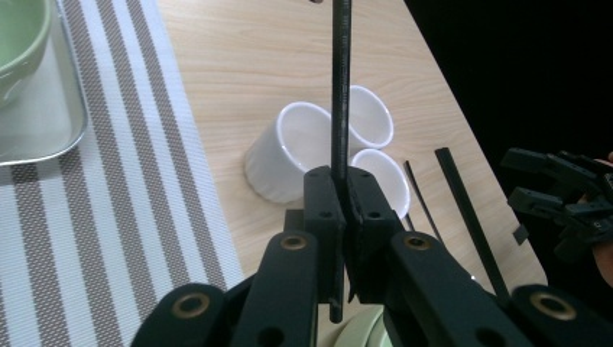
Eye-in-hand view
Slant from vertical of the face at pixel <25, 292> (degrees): 89°
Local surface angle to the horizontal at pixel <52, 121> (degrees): 2°
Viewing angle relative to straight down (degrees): 40°
